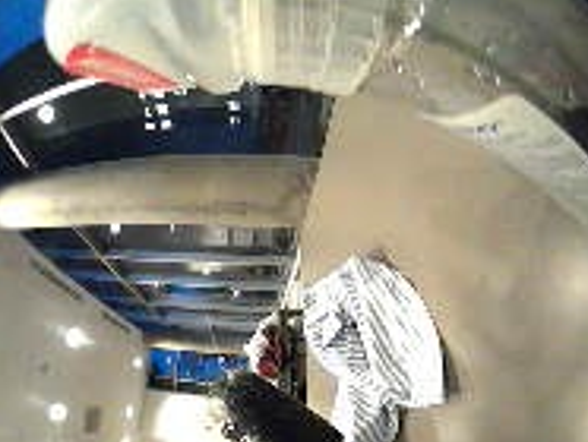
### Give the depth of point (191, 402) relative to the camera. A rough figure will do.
4.7 metres

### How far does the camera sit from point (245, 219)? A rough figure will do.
1.9 metres

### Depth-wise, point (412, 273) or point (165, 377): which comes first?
point (412, 273)

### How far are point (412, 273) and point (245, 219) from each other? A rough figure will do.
1.7 metres

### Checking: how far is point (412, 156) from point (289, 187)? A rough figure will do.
1.5 metres

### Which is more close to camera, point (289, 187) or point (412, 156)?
point (412, 156)

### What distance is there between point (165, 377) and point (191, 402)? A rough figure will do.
1.2 metres

